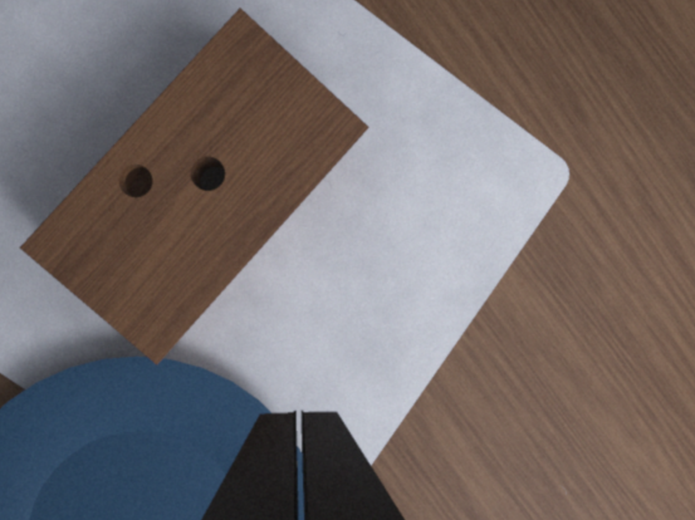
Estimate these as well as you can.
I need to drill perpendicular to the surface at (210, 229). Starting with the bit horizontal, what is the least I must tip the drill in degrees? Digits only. 90
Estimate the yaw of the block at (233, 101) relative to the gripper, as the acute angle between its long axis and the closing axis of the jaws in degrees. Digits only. 47
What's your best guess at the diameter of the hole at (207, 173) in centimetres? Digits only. 2
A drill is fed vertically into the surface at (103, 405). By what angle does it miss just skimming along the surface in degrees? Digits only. 81
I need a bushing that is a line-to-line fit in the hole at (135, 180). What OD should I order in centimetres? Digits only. 2
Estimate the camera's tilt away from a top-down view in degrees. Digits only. 10
